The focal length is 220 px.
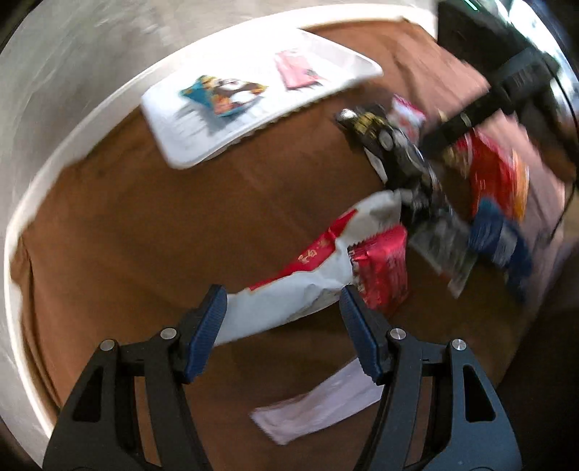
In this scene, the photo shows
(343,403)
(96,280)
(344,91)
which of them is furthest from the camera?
(344,91)

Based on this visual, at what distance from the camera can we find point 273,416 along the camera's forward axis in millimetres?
103

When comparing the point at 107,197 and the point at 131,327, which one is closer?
the point at 131,327

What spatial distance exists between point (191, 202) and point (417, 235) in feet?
0.526

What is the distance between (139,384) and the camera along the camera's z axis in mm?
113

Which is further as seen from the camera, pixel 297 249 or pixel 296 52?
pixel 296 52

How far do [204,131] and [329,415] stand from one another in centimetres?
22.7

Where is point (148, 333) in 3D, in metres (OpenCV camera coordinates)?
(-0.096, 0.068, 0.125)

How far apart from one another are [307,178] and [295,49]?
19.1 centimetres

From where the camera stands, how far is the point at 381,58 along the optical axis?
199 mm

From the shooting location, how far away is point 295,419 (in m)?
0.101

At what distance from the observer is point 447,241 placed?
0.125 metres

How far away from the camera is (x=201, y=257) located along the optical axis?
0.140m

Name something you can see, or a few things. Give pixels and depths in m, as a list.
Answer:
- pale wrapper [318, 406]: 0.101 m
- tray [188, 145]: 0.162 m

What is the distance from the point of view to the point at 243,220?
146 millimetres

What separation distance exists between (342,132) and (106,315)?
0.811 feet

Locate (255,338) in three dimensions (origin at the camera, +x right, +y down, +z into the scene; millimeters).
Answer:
(-18, 60, 121)

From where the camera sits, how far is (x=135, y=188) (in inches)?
6.44
